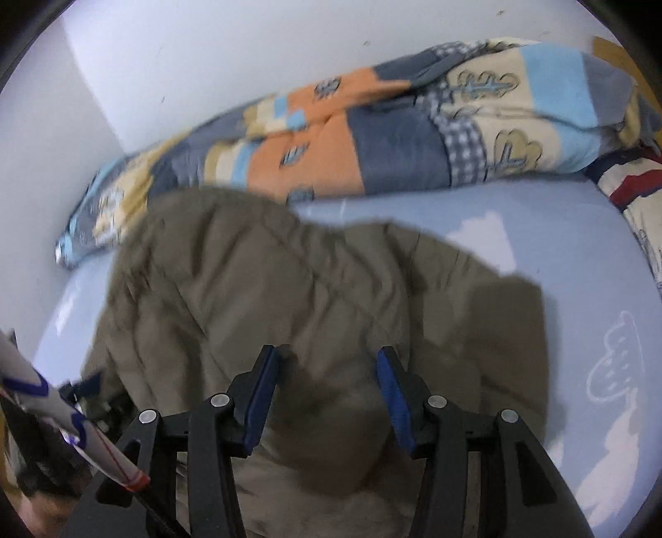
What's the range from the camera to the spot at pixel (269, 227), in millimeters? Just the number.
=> 153
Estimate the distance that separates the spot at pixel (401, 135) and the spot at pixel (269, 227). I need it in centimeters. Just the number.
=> 24.5
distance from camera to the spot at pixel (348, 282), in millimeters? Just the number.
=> 141
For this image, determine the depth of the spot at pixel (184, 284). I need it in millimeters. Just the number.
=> 138
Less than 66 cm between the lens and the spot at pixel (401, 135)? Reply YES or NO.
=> YES
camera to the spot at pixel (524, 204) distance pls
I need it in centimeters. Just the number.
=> 26.1
